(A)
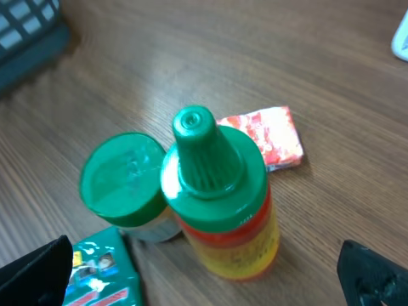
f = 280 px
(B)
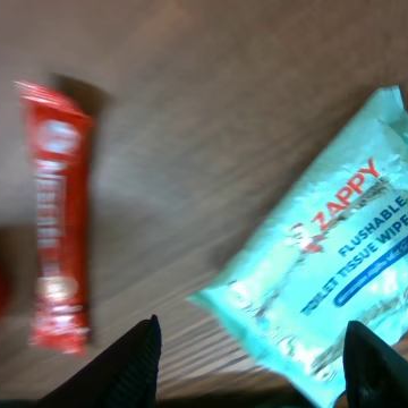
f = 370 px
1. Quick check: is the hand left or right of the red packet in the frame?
Right
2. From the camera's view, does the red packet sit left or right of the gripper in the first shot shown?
Right
